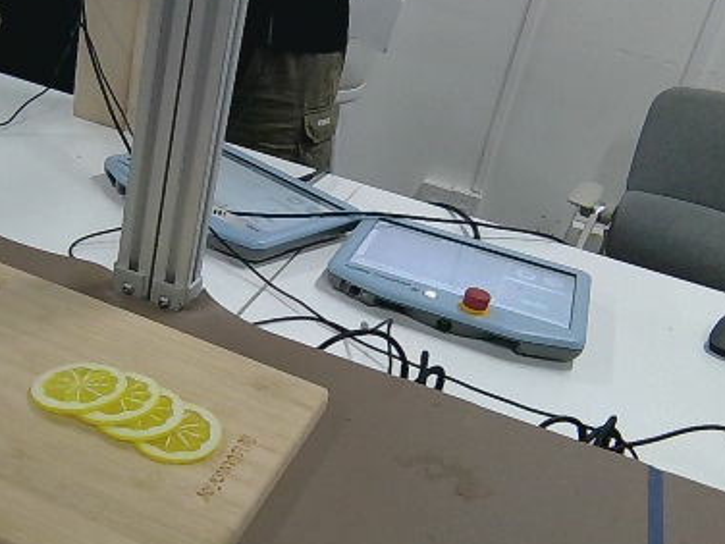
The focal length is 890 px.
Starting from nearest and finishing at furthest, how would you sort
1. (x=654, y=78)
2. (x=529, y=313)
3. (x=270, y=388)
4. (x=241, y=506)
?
(x=241, y=506), (x=270, y=388), (x=529, y=313), (x=654, y=78)

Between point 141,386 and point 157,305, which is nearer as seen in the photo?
point 141,386

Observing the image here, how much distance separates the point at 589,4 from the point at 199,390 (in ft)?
6.76

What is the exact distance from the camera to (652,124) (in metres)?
2.08

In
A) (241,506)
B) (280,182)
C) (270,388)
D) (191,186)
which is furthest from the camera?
(280,182)

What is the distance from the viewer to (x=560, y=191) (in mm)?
2581

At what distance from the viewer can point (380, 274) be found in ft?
3.39

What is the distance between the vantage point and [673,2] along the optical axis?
2328 mm

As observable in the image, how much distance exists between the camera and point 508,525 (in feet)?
1.87

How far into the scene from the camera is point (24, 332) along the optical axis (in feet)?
1.96

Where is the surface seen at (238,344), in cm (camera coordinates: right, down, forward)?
(-9.4, 5.5, 66.8)

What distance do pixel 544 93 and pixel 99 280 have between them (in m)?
1.97

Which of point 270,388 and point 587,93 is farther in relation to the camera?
point 587,93

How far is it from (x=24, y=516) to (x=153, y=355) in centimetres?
17.7

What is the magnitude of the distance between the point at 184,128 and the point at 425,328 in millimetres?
444

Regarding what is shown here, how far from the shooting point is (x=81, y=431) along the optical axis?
52.0 cm

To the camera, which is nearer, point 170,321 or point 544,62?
point 170,321

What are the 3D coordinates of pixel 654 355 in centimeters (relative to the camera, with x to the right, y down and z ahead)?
(33.9, 9.8, 107.6)

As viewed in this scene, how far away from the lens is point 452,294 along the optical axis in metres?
1.03

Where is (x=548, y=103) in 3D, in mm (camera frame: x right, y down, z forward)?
(501, -457, 2492)

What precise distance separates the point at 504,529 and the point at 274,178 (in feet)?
2.48

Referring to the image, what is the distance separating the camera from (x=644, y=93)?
7.964 ft

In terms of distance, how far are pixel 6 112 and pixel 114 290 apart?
0.76 metres
